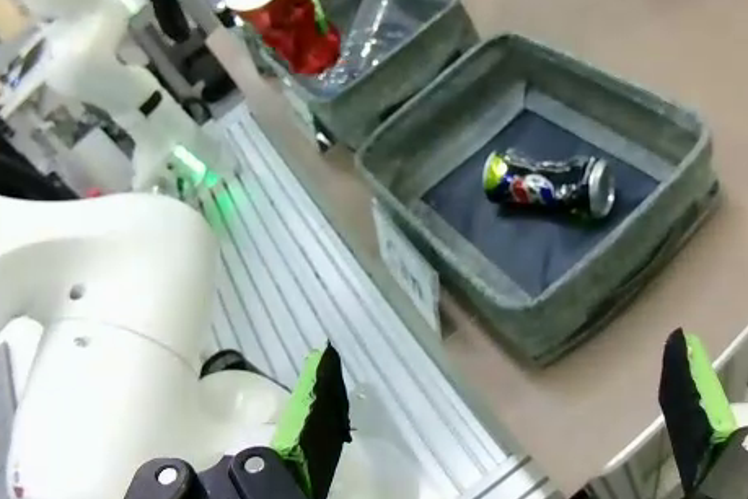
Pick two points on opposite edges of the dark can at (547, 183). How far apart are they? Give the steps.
Actual size ≈ 12.0 cm
Edge pixels: (482, 179), (614, 189)
Apparent size = √((614 − 482)² + (189 − 179)²) = 132 px
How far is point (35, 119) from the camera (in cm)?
252.7
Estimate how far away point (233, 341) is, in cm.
81.0
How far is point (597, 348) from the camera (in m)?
0.429
